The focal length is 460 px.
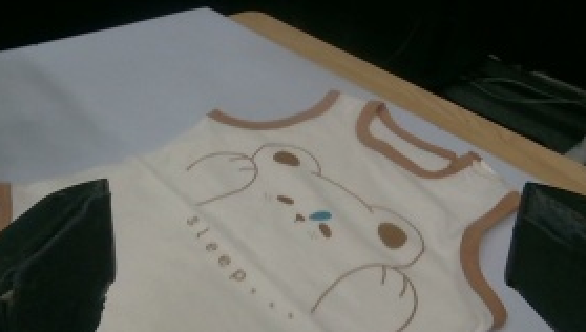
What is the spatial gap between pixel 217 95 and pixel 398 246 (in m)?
0.250

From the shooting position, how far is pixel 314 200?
1.162 feet

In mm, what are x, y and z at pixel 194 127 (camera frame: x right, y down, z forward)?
(-92, -36, 420)

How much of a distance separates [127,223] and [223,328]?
10.9 centimetres

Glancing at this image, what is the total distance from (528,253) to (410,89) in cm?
51.3

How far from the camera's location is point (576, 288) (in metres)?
0.076

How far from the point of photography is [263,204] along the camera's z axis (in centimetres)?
34.6

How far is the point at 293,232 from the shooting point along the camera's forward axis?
12.85 inches

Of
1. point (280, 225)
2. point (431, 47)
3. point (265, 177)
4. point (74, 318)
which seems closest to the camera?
point (74, 318)

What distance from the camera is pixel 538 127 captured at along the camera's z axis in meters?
1.790

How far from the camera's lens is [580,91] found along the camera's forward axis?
2.056m

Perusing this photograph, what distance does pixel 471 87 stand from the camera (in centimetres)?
200.4

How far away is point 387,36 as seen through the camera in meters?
1.702

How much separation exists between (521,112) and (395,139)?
5.456 ft

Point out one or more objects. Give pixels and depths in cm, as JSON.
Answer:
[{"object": "bodysuit", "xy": [314, 242], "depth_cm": 32.0}]

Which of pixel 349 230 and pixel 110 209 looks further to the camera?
pixel 349 230

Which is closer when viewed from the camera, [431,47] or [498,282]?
[498,282]

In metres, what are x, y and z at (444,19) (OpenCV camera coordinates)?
(0.531, -0.515, 1.659)
